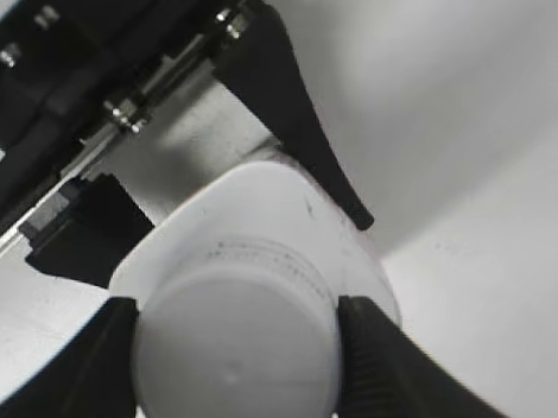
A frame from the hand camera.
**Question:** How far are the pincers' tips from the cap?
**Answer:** Roughly 1.0 inches

